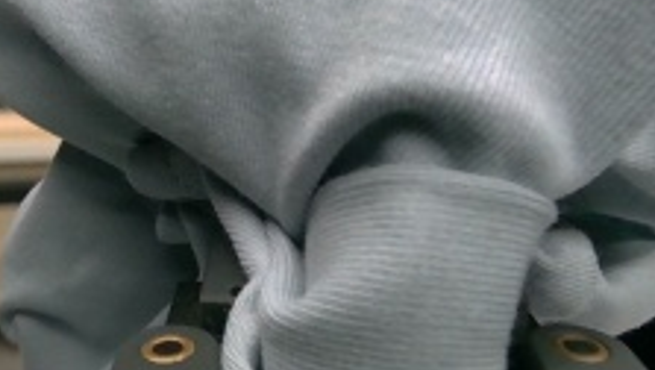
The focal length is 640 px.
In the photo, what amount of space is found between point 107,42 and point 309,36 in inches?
1.11

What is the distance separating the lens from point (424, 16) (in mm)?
73

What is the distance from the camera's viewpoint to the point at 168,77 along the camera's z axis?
3.31 inches

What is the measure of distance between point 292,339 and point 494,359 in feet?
0.074

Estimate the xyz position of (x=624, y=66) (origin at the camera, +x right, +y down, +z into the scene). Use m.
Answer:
(0.033, -0.013, 0.076)

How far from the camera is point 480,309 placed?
7.1cm

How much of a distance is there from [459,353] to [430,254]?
0.038 ft

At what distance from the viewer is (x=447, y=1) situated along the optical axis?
0.073 m

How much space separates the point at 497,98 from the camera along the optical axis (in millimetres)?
70

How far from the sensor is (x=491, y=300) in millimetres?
71

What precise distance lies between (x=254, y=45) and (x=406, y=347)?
41 millimetres

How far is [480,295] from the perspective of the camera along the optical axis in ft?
0.231

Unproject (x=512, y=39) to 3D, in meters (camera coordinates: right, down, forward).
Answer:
(0.020, -0.016, 0.073)

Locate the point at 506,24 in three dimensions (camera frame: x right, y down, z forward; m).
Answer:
(0.020, -0.018, 0.073)

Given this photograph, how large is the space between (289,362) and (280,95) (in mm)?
33

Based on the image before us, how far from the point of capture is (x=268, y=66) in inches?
3.17

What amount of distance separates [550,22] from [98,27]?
5.7 centimetres

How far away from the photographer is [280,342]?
7.2 cm
